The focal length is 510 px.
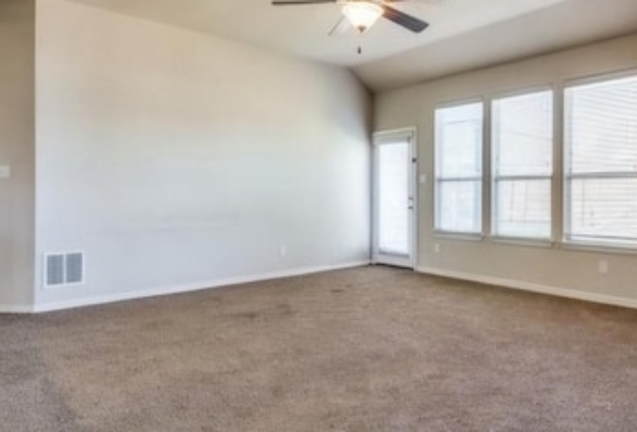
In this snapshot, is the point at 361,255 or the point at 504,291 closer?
the point at 504,291

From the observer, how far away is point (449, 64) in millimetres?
6458

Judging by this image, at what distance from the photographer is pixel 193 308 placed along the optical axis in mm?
5198

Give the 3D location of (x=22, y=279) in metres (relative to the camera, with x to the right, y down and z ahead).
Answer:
(-2.74, 0.59, 5.18)

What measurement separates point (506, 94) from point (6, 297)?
5.77 m

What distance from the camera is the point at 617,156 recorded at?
16.2 ft

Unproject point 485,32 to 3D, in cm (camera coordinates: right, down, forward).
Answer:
(190, -207, 546)

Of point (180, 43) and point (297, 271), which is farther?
point (297, 271)

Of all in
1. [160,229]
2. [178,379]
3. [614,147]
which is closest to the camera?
[178,379]

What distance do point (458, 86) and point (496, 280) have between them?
2.62m

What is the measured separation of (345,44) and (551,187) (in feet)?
10.1

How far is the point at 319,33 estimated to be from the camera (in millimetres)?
5939

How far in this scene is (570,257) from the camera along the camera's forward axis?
537cm

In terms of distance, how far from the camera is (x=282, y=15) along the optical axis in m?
5.36

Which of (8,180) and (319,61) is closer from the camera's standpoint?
(8,180)

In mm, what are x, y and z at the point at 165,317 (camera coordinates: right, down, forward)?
(-1352, 917, 4852)

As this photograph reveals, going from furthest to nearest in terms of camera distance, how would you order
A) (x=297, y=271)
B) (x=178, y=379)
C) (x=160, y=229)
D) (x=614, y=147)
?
(x=297, y=271) > (x=160, y=229) > (x=614, y=147) > (x=178, y=379)

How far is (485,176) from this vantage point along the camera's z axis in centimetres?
633

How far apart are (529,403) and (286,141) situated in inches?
196

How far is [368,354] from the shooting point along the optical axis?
11.9 feet

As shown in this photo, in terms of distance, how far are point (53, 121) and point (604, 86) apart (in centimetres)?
560

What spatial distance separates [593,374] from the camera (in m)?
3.07

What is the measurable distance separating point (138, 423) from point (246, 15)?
415 centimetres
